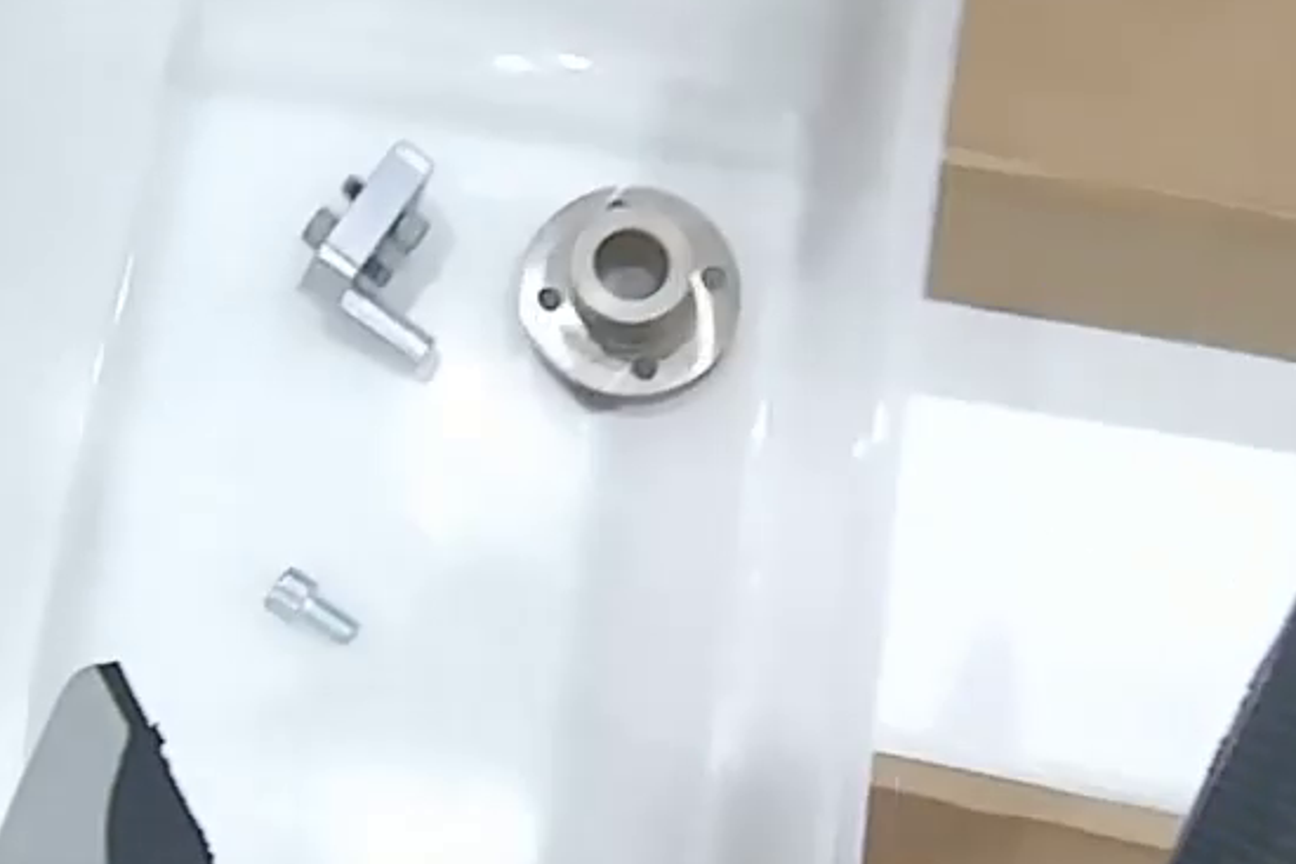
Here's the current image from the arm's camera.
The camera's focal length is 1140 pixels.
1. If you cut the picture in two and binned the half without the bracket, which half, right or left, did you bin?
Right.
2. A scanner reads this picture one horizontal line at a time, beginning with the bottom line. Which of the small bolt at 312,606 or the bracket does it reach first?
The small bolt.
3. Scanning the photo from top to bottom, which of the small bolt at 312,606 or the bracket would you reach last?
The small bolt.
4. Wiping the photo from its right edge toward its left edge, which gets reached sooner, the bracket or the round flange?
The round flange.
5. To drag the small bolt at 312,606 away from the round flange, should I pull it rightward in the picture?
No.
